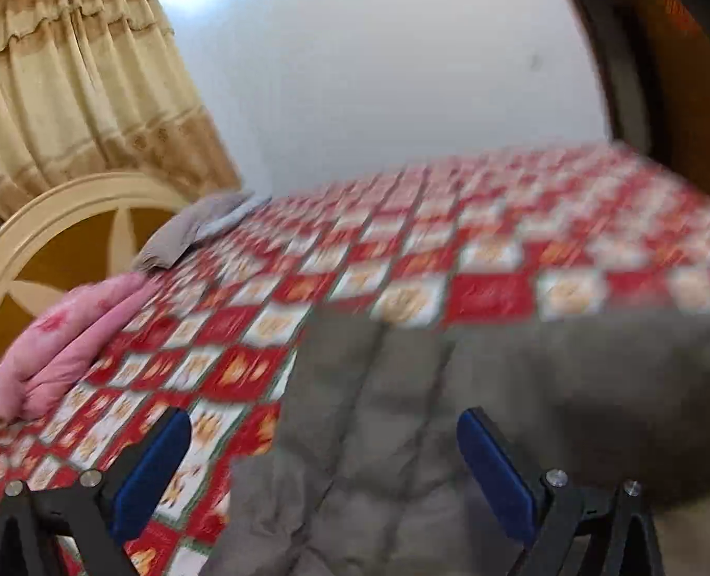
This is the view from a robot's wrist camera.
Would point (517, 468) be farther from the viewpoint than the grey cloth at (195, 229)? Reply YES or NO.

NO

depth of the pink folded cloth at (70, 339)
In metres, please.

That's 0.50 metres.

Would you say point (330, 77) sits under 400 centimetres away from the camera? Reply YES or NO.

YES

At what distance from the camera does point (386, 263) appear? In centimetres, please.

The depth is 47 centimetres.

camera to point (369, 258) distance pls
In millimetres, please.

Close to 509 millimetres.

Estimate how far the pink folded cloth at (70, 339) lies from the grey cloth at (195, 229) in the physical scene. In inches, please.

roughly 28 inches

